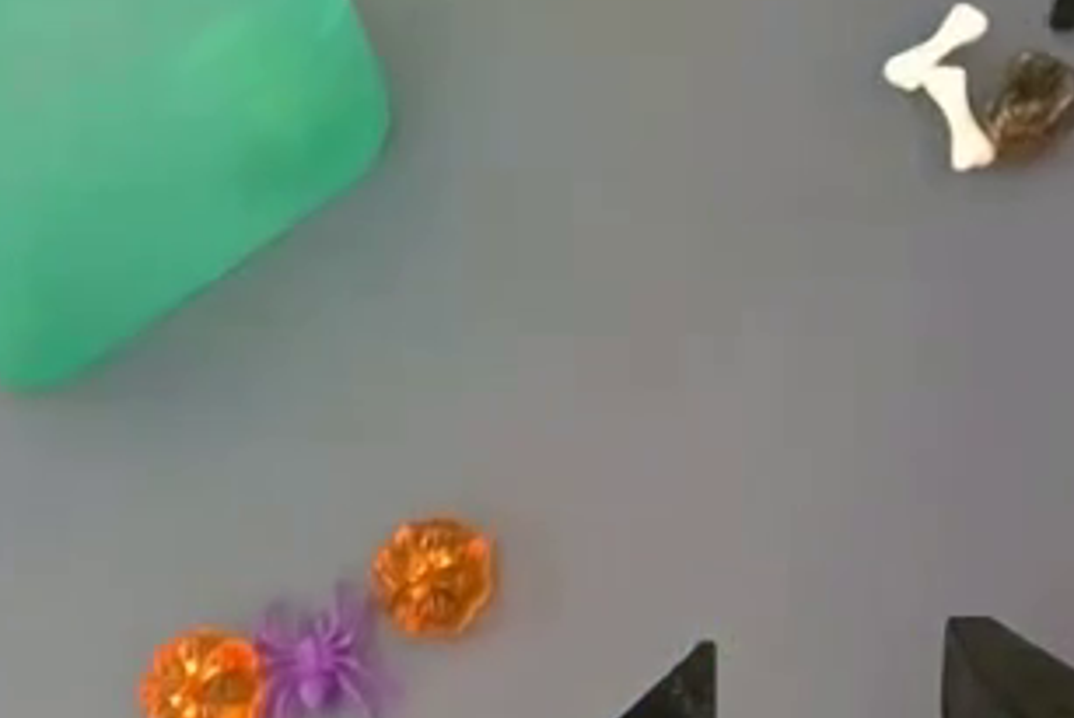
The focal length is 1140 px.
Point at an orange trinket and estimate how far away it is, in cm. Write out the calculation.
Location: (201, 684)
Edges: (143, 712), (263, 672)
Span in pixels = √((263 - 143)² + (712 - 672)²) = 126 px
Actual span ≈ 2.4 cm
Depth = focal length × actual span / span in pixels = 1140 × 2.4 / 126 = 21.7 cm
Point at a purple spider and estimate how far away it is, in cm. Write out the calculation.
Location: (316, 642)
Edges: (269, 679), (372, 656)
Span in pixels = √((372 - 269)² + (679 - 656)²) = 106 px
Actual span ≈ 2.0 cm
Depth = focal length × actual span / span in pixels = 1140 × 2.0 / 106 = 21.5 cm
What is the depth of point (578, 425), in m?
0.24
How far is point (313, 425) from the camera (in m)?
0.24
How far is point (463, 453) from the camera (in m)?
0.24
